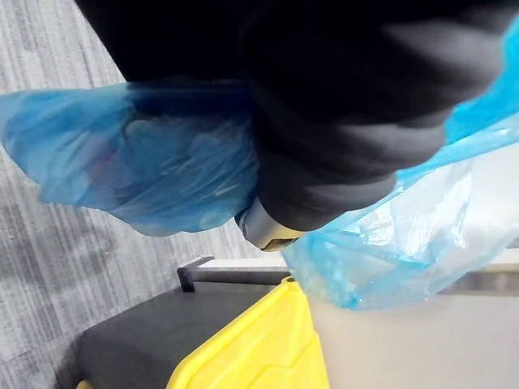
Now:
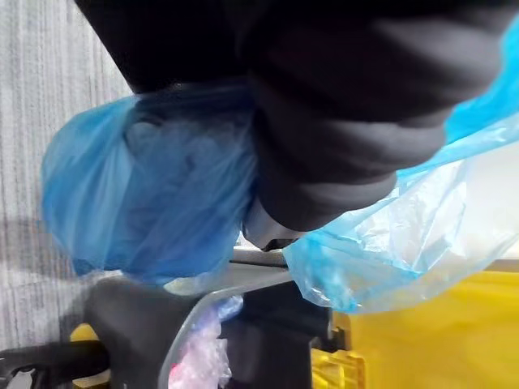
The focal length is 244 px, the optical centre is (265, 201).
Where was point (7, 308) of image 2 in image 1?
[6, 382]
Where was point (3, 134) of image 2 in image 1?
out of view
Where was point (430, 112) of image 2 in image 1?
on the gripper
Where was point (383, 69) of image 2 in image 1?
on the gripper
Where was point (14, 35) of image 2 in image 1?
out of view
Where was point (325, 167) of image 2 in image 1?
on the gripper
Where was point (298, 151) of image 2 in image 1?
on the gripper
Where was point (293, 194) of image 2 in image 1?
on the gripper
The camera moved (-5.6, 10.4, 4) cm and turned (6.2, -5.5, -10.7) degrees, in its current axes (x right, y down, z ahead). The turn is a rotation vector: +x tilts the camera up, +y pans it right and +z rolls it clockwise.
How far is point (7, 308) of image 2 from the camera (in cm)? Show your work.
Match in image 1: (6, 382)
Lens distortion: too large to triangulate
Estimated depth: about 38.4 cm
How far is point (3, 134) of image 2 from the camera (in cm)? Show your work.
Match in image 1: out of view, so can't triangulate
Estimated depth: about 39.8 cm
